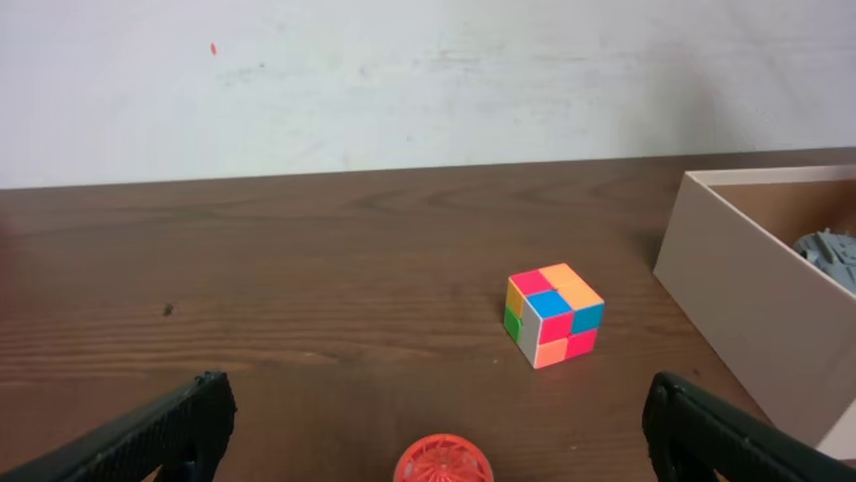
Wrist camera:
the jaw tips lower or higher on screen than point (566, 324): lower
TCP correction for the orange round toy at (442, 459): right by 0.6 cm; down by 13.2 cm
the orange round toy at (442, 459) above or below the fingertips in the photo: below
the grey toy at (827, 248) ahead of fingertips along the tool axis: 20.5 cm
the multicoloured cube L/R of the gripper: right
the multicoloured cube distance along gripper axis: 17.2 cm
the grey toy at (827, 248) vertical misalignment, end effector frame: down by 6.7 cm
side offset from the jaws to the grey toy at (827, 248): right by 28.4 cm
